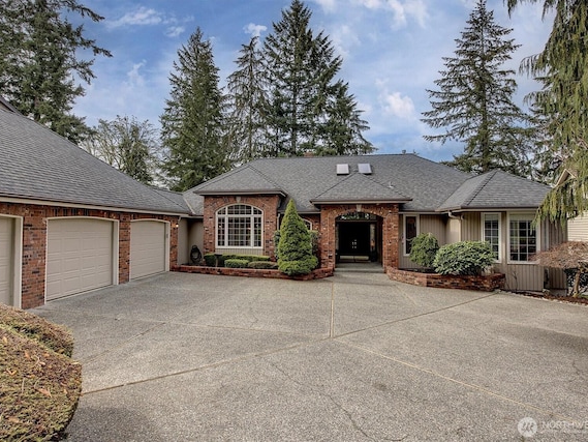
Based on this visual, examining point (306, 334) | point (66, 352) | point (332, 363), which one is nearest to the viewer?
point (66, 352)

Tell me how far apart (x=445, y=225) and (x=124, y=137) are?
2375cm

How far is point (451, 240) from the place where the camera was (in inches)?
509

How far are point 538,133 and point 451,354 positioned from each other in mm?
23436

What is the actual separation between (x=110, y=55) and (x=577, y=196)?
26608 millimetres

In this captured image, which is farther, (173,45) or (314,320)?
(173,45)

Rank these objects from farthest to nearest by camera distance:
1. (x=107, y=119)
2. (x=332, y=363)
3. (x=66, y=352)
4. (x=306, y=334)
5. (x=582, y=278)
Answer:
(x=107, y=119) > (x=582, y=278) > (x=306, y=334) > (x=332, y=363) > (x=66, y=352)

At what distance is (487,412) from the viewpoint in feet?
11.0

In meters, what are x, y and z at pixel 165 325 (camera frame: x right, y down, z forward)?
(-2.48, 2.01, 5.84)

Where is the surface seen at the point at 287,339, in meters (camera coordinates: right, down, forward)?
(-0.12, 2.03, 5.31)

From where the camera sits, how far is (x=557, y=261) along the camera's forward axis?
29.8 ft

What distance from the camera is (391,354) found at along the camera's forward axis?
4803 mm

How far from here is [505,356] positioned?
16.0 feet

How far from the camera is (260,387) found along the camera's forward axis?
3682 mm

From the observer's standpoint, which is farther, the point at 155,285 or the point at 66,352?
the point at 155,285

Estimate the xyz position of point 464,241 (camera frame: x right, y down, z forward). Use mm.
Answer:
(5863, 711, 10864)

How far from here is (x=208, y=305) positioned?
24.3ft

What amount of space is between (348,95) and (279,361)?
25.8 m

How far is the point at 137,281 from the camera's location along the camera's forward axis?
33.5ft

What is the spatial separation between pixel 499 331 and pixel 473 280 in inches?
172

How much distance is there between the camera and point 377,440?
286 cm

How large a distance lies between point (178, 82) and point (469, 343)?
91.2 feet
